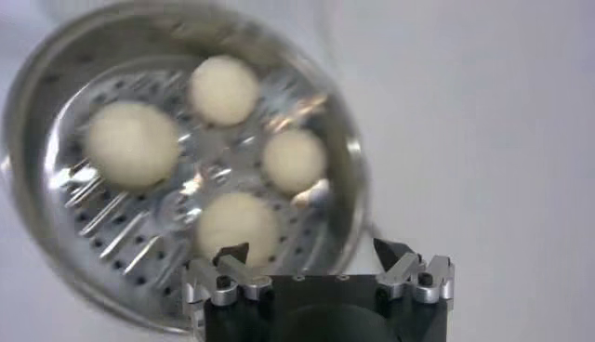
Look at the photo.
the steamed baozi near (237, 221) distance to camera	0.265 m
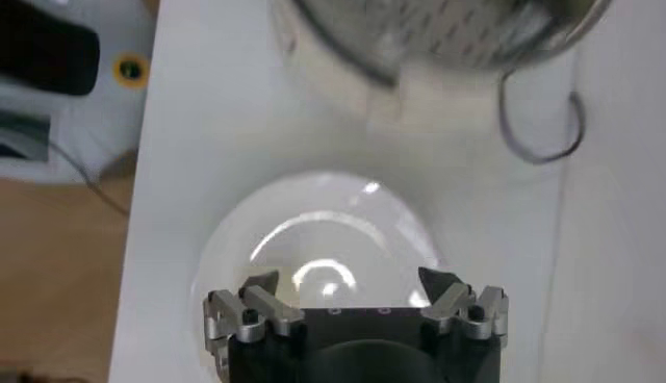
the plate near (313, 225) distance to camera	0.431 m
